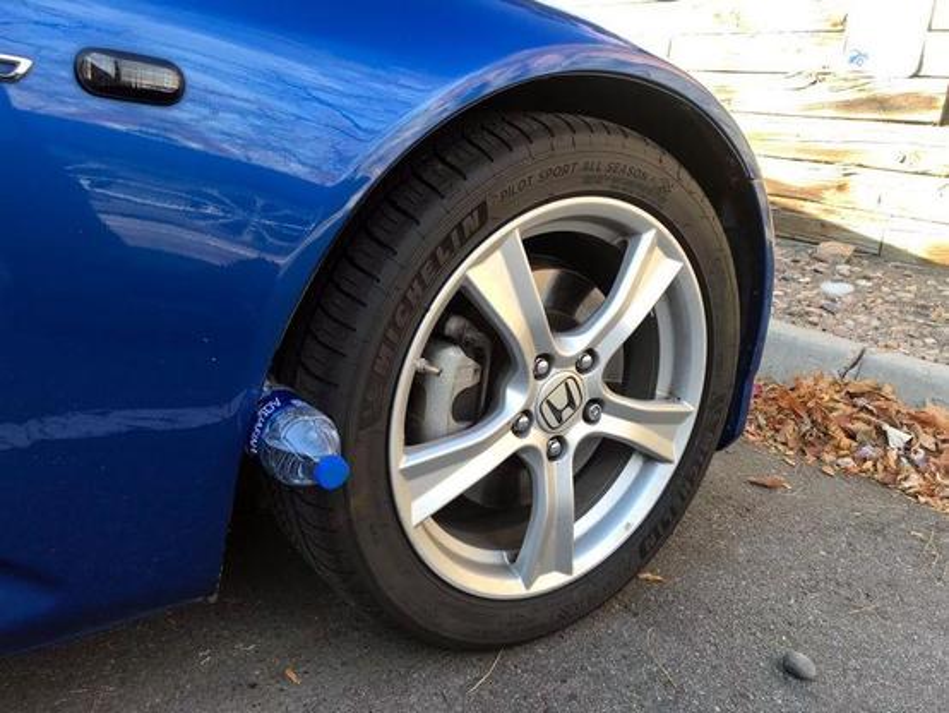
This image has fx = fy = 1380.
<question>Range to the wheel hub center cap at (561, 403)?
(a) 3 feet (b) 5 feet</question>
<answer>(b) 5 feet</answer>
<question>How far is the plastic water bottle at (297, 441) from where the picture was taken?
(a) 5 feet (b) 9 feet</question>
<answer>(a) 5 feet</answer>
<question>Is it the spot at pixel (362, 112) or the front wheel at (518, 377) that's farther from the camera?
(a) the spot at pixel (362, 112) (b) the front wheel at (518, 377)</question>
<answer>(b) the front wheel at (518, 377)</answer>
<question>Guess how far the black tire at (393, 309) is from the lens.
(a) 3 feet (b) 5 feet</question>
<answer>(b) 5 feet</answer>
